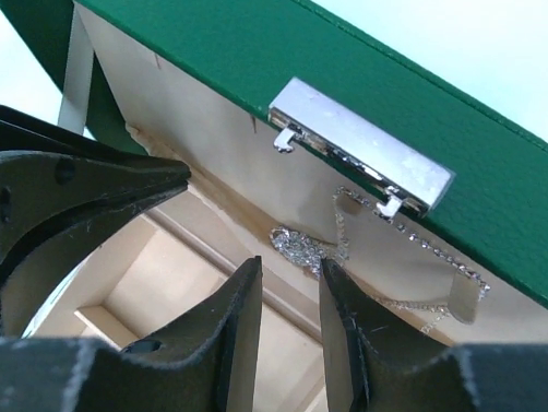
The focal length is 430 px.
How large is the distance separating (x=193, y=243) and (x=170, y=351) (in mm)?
179

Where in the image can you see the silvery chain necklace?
(295, 246)

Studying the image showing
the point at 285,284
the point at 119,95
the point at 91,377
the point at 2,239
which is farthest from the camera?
the point at 285,284

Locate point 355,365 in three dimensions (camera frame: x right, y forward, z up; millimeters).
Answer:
(12, 63, -24)

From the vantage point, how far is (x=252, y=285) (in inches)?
4.70

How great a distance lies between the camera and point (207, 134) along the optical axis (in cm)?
16.7

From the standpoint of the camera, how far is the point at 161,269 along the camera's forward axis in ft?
0.986

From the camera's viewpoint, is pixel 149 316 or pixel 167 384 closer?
pixel 167 384

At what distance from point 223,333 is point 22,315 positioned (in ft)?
0.210

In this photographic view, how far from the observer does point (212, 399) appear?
6.3cm

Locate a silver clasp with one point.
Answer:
(359, 156)

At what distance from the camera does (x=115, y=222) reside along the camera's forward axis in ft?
0.536

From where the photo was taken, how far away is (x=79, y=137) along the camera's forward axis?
180 mm

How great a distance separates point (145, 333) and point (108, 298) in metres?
0.037

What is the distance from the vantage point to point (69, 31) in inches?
6.34

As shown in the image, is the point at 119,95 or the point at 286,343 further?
the point at 286,343

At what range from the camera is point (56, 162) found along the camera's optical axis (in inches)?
4.92

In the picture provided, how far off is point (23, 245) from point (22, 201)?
0.016m

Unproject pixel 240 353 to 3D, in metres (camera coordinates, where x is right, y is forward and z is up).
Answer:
(-0.007, 0.089, -0.030)
